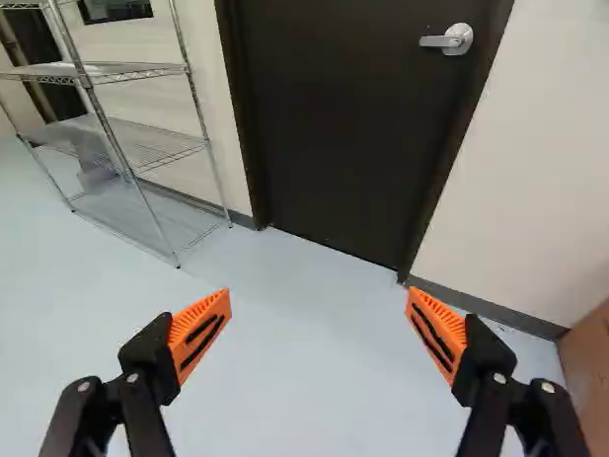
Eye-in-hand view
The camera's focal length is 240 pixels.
Question: What's the distance from my viewpoint to the closed dark door at column 337, row 132?
Answer: approximately 98.9cm

Question: Which is farther away in this picture, the spot at pixel column 131, row 437 or the silver handle at column 454, row 40?
Answer: the silver handle at column 454, row 40

Question: Can you tell how far the spot at pixel column 494, row 286 is from the camera?
Answer: approximately 90.9cm

